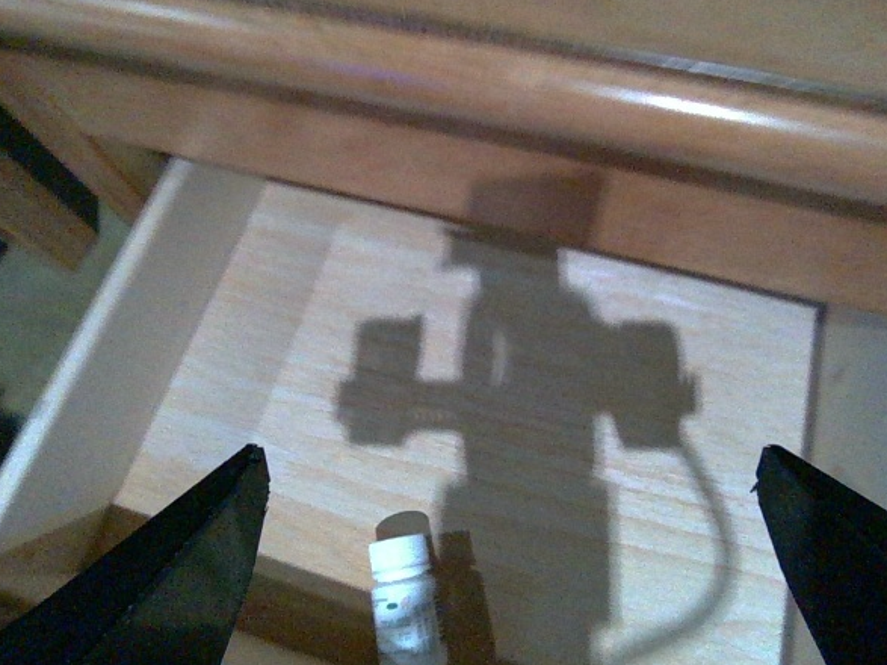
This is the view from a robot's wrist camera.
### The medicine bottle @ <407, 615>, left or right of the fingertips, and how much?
Measured left/right from the fingertips, the medicine bottle @ <407, 615> sits 3.1 centimetres left.

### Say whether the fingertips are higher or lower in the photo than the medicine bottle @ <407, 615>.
The fingertips are higher in the photo.

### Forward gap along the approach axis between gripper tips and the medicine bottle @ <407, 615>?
Moving straight along its axis, the tool tip reaches the level of the medicine bottle @ <407, 615> after 8.7 centimetres.

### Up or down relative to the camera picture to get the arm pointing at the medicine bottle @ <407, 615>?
In this camera frame, the fingers aim at the medicine bottle @ <407, 615> once they move down.

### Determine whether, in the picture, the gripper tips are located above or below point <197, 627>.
The gripper tips appear above point <197, 627> in the picture.

